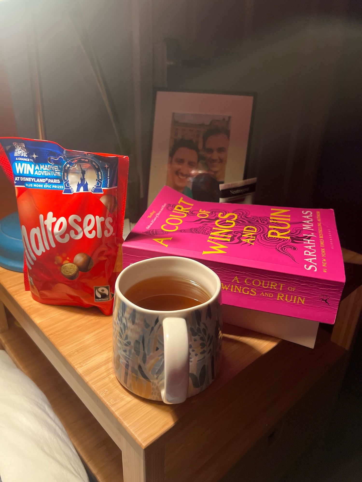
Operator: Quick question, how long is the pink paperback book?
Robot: It measures roughly 19.5 cm.
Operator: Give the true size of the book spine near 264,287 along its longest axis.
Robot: I make the book spine near 264,287 about 18.8 cm.
